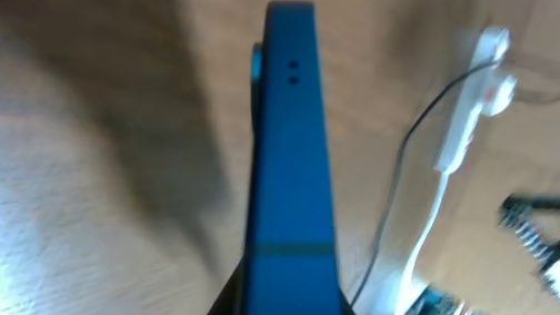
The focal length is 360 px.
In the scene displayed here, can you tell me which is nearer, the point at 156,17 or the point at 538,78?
the point at 156,17

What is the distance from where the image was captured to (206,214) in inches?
7.36

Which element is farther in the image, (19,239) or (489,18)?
(489,18)

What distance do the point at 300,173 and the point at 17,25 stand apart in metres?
0.09

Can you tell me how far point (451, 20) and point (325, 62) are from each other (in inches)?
9.90

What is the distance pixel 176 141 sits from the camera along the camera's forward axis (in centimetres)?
15.6

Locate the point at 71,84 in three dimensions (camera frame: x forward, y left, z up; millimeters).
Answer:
(116, 67, 24)

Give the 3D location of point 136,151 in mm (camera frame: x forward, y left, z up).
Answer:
(143, 57, 2)

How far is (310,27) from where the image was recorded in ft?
0.30

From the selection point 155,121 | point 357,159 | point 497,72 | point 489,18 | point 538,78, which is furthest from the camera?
point 538,78

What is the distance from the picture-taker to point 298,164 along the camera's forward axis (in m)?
0.07

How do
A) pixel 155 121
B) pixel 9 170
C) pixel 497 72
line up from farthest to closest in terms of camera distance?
pixel 497 72 > pixel 155 121 > pixel 9 170

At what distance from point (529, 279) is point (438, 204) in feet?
1.22

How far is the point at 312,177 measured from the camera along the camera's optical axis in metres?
0.07

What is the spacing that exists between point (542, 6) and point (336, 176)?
828mm

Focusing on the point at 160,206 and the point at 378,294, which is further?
the point at 378,294

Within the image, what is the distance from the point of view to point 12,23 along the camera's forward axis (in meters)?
0.10

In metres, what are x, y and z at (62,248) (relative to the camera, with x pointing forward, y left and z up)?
(0.133, 0.079, -0.033)

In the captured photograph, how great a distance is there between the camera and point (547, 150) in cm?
80.8

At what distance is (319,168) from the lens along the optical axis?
6.8cm

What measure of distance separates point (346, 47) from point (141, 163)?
0.15 m

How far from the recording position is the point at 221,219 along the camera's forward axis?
19.8 cm
